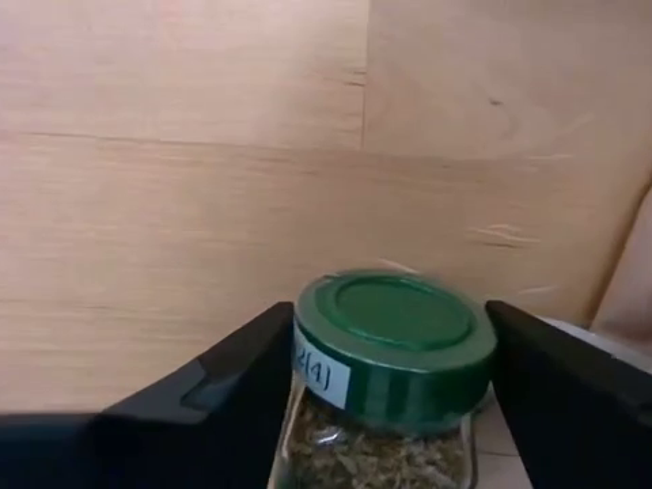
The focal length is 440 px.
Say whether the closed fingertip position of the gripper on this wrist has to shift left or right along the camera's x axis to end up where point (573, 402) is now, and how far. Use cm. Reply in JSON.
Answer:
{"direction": "right", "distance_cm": 2.4}

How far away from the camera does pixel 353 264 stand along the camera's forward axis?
4.69 inches

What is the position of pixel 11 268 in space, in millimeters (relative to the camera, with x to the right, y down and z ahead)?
(-86, 7, 126)

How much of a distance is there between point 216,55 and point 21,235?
7.3cm

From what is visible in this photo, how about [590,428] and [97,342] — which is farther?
[97,342]

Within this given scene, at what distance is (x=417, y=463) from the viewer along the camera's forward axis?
88mm

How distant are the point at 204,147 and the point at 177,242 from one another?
0.027 m

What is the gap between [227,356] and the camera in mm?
74

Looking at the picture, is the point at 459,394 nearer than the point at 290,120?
Yes

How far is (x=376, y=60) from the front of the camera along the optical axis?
102mm

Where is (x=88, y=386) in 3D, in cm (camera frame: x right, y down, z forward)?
(-7.2, 4.3, 13.8)

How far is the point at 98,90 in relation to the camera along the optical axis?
10.9 cm

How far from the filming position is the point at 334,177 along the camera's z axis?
0.366ft

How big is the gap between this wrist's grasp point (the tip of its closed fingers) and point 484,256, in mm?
30

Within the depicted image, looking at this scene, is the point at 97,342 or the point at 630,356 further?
the point at 97,342

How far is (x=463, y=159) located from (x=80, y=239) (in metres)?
0.103

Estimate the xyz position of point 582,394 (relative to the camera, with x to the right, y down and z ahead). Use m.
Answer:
(0.041, 0.024, 0.068)

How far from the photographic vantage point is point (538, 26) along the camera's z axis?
3.81 inches

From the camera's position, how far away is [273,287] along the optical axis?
0.123 meters

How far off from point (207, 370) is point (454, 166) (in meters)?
0.075

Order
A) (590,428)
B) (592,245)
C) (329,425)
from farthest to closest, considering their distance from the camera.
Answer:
(592,245) → (329,425) → (590,428)

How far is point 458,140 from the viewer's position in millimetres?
107

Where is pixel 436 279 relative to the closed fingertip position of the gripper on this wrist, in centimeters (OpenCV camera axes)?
(1.3, -0.9, 1.1)

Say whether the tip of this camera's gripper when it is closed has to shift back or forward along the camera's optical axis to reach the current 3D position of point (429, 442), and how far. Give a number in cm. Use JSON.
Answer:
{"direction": "back", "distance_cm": 2.0}

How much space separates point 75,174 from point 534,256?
0.399 ft

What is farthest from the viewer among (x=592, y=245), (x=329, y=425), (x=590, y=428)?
(x=592, y=245)
